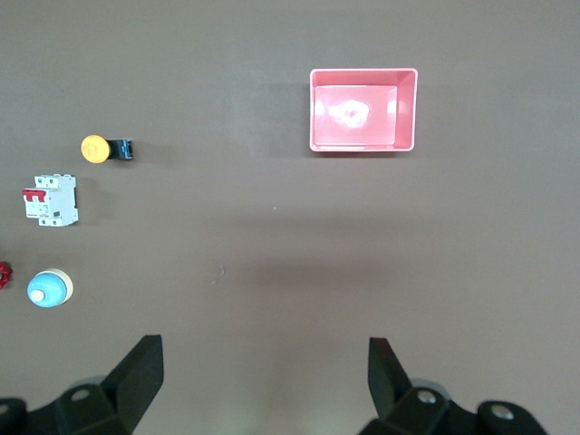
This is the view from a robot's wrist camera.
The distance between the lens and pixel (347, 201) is 22.4 in.
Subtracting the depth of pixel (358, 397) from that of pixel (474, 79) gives -3.8 in.
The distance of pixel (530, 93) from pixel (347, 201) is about 12.8 in.
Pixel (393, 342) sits 24.0 in from the camera.
